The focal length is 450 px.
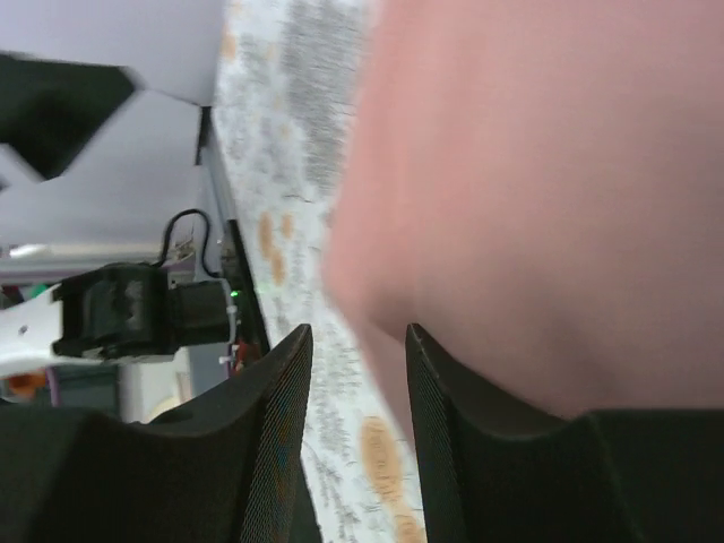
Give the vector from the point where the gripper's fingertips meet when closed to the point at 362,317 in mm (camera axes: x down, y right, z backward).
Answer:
(-4, 1, -15)

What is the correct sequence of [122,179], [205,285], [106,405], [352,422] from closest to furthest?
[352,422] < [205,285] < [122,179] < [106,405]

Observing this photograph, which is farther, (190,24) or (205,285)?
(190,24)

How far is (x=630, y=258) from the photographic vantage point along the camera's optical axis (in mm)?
94

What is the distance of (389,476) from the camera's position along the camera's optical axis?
8.31 inches

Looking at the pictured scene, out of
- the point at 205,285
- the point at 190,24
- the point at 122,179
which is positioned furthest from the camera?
the point at 122,179

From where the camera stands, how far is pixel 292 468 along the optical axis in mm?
107

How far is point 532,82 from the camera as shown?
0.108 metres

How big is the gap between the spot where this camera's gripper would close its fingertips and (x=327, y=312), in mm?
118

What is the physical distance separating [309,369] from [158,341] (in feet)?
0.927

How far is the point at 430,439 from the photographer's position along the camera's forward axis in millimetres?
94

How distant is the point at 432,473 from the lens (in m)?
0.093

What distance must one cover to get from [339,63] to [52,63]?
0.461 ft

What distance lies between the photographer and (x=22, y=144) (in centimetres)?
22.3

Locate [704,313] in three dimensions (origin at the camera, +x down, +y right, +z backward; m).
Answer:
(0.007, 0.066, -0.085)

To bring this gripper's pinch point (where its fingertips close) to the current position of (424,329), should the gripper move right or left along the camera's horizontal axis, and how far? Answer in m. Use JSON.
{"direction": "right", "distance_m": 0.021}

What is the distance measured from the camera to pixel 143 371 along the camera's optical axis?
226.0 centimetres

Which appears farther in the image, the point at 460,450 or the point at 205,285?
the point at 205,285

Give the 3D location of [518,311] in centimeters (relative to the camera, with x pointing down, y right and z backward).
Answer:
(0.9, 4.2, -11.9)

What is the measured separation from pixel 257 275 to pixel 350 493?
0.215m

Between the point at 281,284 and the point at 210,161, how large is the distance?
318 mm

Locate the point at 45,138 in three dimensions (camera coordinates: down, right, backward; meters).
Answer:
(-0.071, -0.162, -0.225)

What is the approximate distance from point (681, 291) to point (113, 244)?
764mm

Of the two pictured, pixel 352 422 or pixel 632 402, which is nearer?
pixel 632 402

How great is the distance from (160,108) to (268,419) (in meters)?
0.574

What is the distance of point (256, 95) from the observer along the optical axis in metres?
0.379

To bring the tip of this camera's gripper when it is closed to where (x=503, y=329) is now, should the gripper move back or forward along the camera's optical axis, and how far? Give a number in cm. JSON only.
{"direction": "back", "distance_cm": 2.6}
